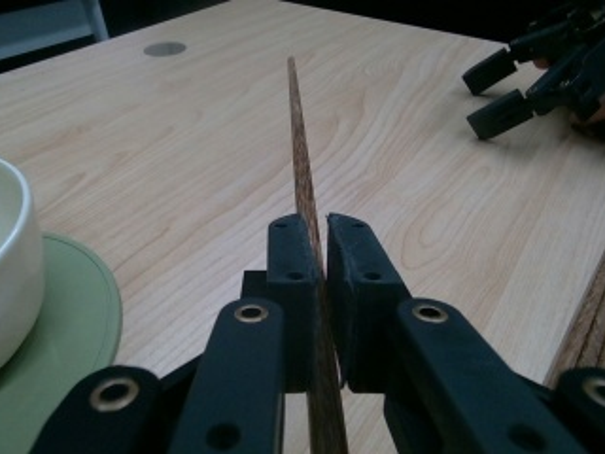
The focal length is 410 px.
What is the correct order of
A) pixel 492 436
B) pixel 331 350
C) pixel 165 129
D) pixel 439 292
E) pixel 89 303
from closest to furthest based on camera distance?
1. pixel 492 436
2. pixel 331 350
3. pixel 89 303
4. pixel 439 292
5. pixel 165 129

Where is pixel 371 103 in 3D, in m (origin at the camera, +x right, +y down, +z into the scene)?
(0.062, -0.112, 0.376)

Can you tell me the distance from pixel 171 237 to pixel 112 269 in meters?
0.04

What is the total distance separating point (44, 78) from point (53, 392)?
36.5 centimetres

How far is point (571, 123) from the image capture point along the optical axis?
0.36 metres

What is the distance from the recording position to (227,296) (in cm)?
20.7

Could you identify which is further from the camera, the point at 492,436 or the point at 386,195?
the point at 386,195

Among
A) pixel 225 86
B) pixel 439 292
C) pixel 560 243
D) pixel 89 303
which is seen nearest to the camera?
pixel 89 303

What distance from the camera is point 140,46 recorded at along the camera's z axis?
0.47m

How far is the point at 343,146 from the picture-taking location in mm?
319

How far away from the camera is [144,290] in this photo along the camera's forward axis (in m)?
0.21

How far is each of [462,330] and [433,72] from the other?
0.42m

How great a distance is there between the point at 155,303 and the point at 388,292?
0.513 ft

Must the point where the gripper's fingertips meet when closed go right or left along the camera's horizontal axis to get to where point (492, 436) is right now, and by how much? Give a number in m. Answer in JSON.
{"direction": "right", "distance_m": 0.020}

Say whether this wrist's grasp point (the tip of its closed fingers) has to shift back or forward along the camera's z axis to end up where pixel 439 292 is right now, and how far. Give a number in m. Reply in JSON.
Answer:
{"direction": "forward", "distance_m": 0.102}

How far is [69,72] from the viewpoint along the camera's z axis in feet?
1.36

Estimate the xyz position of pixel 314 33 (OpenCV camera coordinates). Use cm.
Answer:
(1.5, -24.6, 52.1)

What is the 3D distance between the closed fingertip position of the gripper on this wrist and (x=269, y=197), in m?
0.16

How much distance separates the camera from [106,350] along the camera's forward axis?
177 mm

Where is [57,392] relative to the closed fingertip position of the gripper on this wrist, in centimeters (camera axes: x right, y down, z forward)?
(-10.2, 6.1, 4.7)

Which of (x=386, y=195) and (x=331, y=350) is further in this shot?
(x=386, y=195)

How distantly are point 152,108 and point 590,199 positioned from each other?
0.34 meters

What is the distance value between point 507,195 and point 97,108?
1.109ft

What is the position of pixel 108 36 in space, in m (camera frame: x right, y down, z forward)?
(-0.898, -0.882, 1.835)

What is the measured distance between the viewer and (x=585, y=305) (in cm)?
21.0

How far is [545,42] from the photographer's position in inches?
13.23

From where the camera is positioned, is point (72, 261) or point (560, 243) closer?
point (72, 261)
